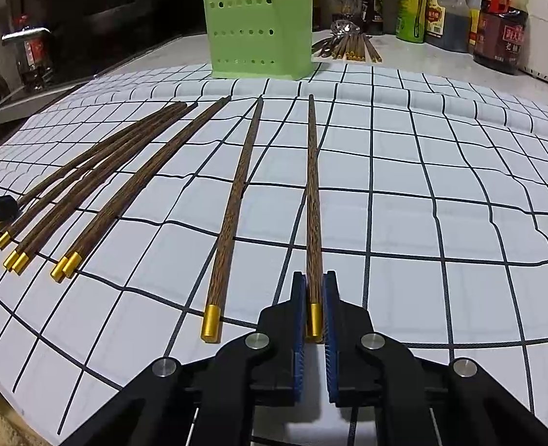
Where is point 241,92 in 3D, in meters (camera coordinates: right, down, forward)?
(-0.039, -0.147, 0.316)

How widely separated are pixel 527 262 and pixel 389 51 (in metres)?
0.524

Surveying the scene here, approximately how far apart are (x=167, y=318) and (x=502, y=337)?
0.154 m

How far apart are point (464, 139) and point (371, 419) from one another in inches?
9.59

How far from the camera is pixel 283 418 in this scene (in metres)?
0.094

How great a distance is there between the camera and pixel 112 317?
12.8 centimetres

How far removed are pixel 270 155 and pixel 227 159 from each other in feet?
0.104

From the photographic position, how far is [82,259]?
0.156m

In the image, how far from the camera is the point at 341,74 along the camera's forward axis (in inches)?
14.40

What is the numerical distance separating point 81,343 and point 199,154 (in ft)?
0.534

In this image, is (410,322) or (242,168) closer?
(410,322)

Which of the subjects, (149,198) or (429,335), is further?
(149,198)

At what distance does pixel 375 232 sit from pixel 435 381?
10.1 centimetres

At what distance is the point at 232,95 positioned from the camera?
31.8cm

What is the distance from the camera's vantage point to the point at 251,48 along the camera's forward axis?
0.334 meters

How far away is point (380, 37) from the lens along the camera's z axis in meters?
0.626

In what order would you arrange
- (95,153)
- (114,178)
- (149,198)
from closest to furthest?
(149,198) → (114,178) → (95,153)

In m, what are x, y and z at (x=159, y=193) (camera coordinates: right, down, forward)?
(-0.079, -0.019, 0.195)

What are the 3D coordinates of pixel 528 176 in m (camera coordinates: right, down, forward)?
(0.208, -0.036, 0.178)

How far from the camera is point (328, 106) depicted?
27.5 cm

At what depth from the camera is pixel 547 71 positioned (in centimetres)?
40.5

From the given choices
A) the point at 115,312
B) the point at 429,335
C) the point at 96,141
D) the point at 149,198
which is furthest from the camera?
the point at 96,141

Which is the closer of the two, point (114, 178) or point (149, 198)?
point (149, 198)
